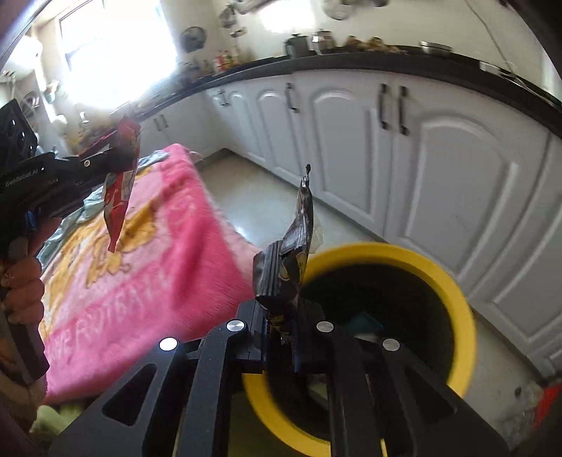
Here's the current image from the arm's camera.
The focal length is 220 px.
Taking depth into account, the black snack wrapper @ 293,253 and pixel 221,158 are 1.99 metres apart.
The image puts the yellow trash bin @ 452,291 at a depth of 0.19 metres.
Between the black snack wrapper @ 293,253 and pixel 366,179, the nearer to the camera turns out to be the black snack wrapper @ 293,253.
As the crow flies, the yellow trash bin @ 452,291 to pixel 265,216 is 1.05 metres.
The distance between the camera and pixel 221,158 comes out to 1.87 metres.
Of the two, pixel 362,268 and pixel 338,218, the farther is pixel 338,218.
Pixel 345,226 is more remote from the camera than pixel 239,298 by 0.76 metres.
